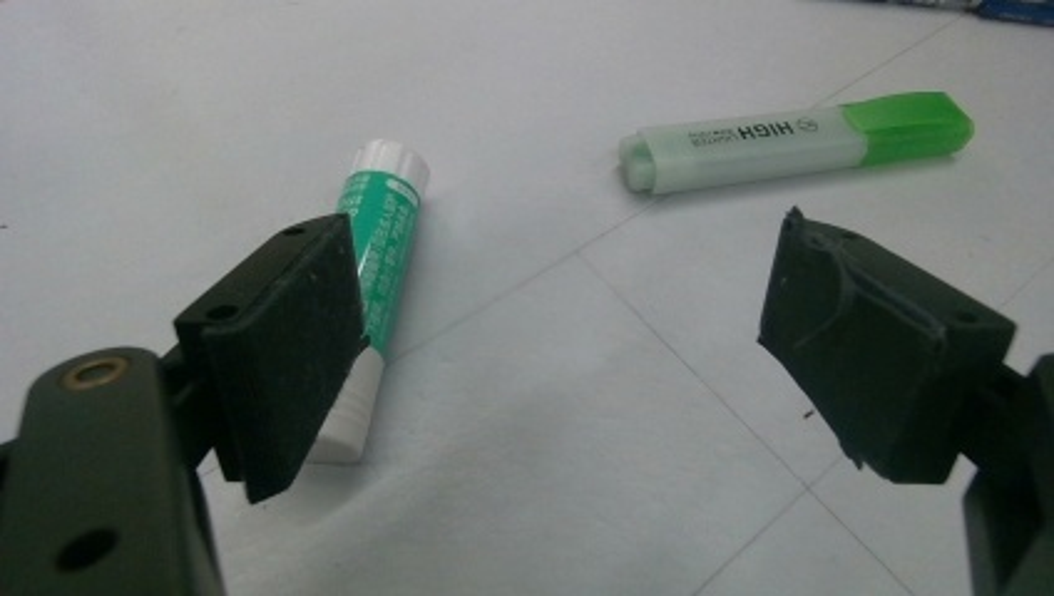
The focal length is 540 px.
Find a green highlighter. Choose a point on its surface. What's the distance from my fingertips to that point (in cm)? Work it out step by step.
Where the fingertips would meet: at (551, 274), depth ≈ 10.8 cm
Green highlighter: at (901, 127), depth ≈ 18.2 cm
Forward = object depth − fingertip depth = 18.2 − 10.8 = 7.4 cm
Right of the fingertips ≈ 12.3 cm
Down from the fingertips ≈ -5.4 cm
Distance = √(forward² + right² + down²) = √(7.4² + 12.3² + (-5.4)²) = 15.3 cm
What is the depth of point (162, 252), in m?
0.179
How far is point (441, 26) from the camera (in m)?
0.246
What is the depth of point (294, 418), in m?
0.081
